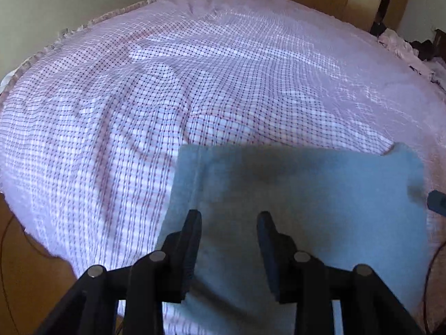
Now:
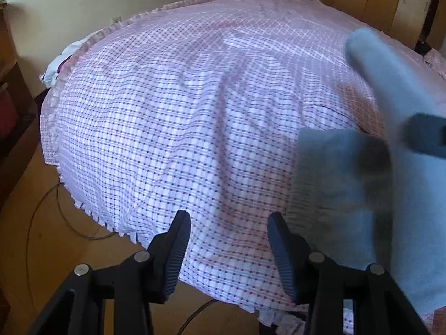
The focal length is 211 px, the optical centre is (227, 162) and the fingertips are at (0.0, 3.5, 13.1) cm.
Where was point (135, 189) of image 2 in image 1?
[51, 218]
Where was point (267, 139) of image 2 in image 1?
[146, 161]
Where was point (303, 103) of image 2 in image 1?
[189, 114]
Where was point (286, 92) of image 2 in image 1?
[170, 105]
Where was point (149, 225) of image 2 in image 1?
[62, 249]
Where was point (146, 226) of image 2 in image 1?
[61, 250]
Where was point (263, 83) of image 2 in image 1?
[152, 98]
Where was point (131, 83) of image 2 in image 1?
[39, 119]
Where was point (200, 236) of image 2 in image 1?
[95, 259]
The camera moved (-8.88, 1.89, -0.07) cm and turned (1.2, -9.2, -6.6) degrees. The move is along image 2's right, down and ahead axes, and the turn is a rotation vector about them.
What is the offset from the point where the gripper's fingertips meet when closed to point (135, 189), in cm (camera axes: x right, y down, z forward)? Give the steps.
Match in image 1: (51, 218)
Lens distortion: too large to triangulate
Depth by eye ≈ 21.4 cm
Right of the camera ≈ -10.1 cm
Down from the camera ≈ 3.0 cm
From the fingertips = (right, down, depth) - fingertips = (-10.1, 3.0, 21.4) - (0.0, 3.5, 13.1) = (-10.1, -0.5, 8.3) cm
Between the fingers? no
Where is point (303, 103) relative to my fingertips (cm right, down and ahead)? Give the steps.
Match in image 1: (189, 114)
Lens distortion: too large to triangulate
Depth by eye ≈ 22.7 cm
Right of the camera ≈ 8.8 cm
Down from the camera ≈ -6.8 cm
From the fingertips = (right, down, depth) - fingertips = (8.8, -6.8, 22.7) - (0.0, 3.5, 13.1) = (8.8, -10.3, 9.6) cm
Between the fingers? no
